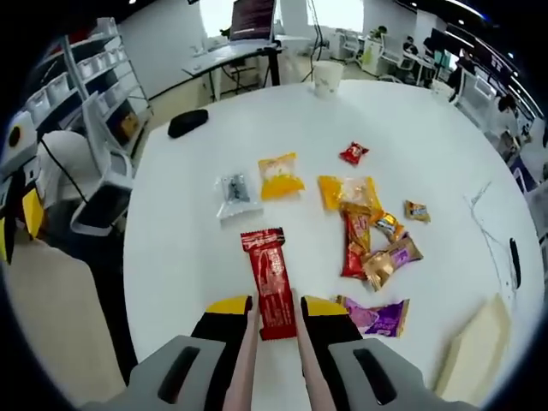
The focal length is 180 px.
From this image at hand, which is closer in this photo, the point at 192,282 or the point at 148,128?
the point at 192,282

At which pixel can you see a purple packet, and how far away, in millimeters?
(376,316), 125 millimeters

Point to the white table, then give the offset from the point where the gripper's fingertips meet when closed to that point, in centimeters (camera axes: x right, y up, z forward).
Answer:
(180, 258), offset (-12.9, -0.1, 6.6)

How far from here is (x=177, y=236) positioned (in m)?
0.209

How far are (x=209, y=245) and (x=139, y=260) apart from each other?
0.119m

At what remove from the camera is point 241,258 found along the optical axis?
18.9 centimetres

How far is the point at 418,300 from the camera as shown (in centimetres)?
13.9

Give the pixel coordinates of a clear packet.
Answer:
(233,193)

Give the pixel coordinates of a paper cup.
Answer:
[327,80]

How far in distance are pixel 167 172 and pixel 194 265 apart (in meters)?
0.186

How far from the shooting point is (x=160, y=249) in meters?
0.201

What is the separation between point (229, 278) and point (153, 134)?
42.8 cm

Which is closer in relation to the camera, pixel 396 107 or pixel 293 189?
pixel 293 189

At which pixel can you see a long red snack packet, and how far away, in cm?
(268,277), 13.8 cm

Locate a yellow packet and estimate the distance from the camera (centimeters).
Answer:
(281, 176), 21.0 centimeters

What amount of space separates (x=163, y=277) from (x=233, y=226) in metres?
0.112

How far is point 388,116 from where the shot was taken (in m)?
0.309

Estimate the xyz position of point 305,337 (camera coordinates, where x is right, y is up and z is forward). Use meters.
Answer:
(0.012, -0.053, 0.062)

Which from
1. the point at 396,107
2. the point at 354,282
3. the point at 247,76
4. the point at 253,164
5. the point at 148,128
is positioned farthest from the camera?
the point at 247,76

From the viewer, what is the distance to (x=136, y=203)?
24.8cm

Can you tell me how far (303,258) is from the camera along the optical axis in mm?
182

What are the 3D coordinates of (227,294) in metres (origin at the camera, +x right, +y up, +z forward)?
(-0.051, -0.086, 0.170)

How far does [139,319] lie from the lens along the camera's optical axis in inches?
6.01
